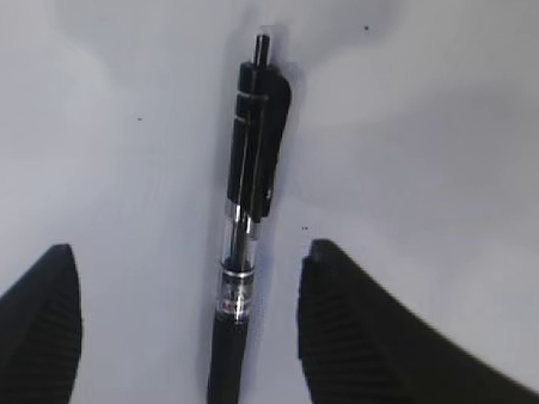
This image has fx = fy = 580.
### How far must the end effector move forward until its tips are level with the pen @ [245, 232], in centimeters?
roughly 5.7 cm

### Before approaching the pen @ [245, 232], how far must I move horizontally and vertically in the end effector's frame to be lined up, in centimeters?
right by 2.0 cm / down by 3.2 cm

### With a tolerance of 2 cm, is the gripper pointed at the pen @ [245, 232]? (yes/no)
no

